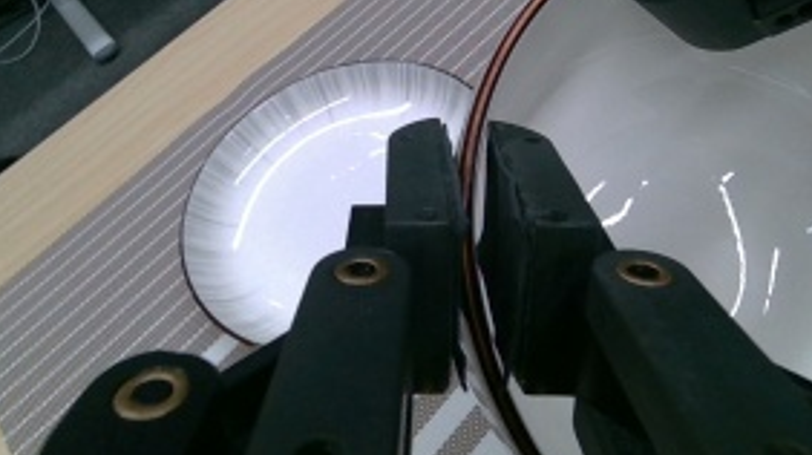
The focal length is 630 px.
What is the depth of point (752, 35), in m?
0.104
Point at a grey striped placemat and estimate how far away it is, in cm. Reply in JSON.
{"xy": [96, 306], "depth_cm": 36.4}
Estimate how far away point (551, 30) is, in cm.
10.5
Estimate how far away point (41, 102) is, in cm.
164.5
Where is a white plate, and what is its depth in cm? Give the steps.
Location: (295, 165)
Opposite edges: (196, 298), (409, 64)
Size in the image = √((409 − 196)² + (298 − 64)²) = 316 px
Real size ≈ 17.6 cm
Depth = focal length × real size ÷ size in the image = 630 × 17.6 ÷ 316 = 35.1 cm
